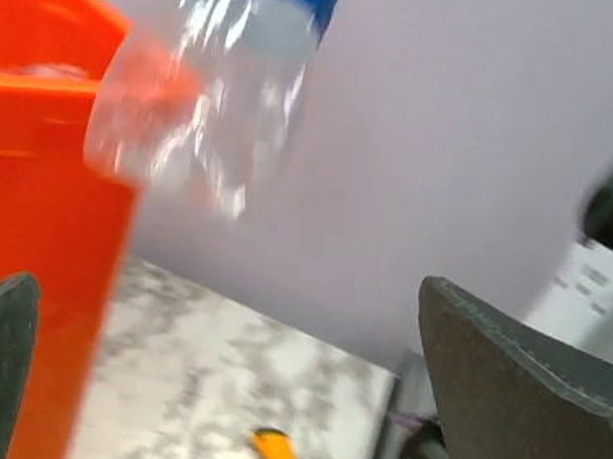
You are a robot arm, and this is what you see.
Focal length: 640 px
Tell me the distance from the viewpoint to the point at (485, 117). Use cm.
Around 74.9 centimetres.
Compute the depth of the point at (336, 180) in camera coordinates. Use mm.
Roughly 823 millimetres from the viewpoint.
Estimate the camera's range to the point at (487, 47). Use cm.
Somewhere near 72.2 centimetres.
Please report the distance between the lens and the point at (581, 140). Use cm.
I'd estimate 73.4 centimetres.
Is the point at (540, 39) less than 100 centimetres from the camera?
yep
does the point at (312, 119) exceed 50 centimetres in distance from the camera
yep
